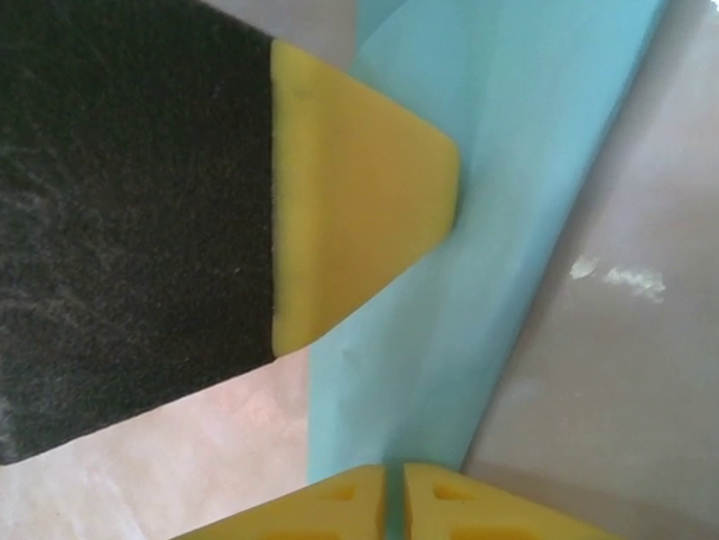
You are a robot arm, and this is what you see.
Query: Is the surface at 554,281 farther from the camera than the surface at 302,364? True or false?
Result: False.
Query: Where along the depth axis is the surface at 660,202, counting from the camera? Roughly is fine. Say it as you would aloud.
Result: Eight centimetres.
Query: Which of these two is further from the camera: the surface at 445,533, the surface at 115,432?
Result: The surface at 115,432.
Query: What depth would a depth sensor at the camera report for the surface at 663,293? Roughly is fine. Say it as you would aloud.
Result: Eight centimetres.
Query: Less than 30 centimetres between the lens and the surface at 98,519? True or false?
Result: True.
